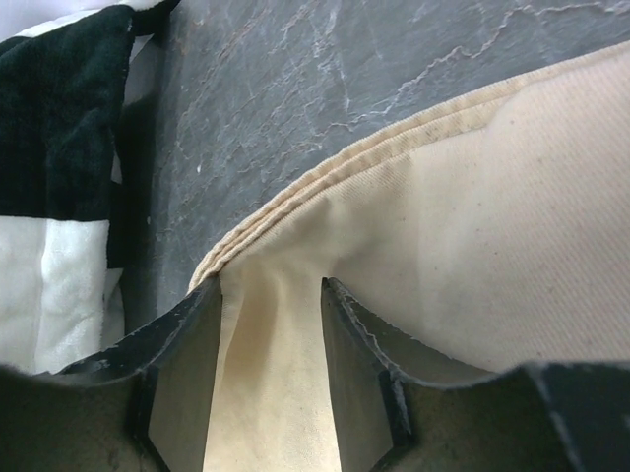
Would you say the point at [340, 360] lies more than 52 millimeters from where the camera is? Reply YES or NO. YES
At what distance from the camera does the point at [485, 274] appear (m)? Around 0.11 meters
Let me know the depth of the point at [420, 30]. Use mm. Around 137 millimeters
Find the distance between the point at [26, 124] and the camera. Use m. Around 0.26 meters
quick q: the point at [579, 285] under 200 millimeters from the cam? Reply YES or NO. YES
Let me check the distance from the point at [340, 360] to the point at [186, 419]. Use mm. Around 38 millimeters
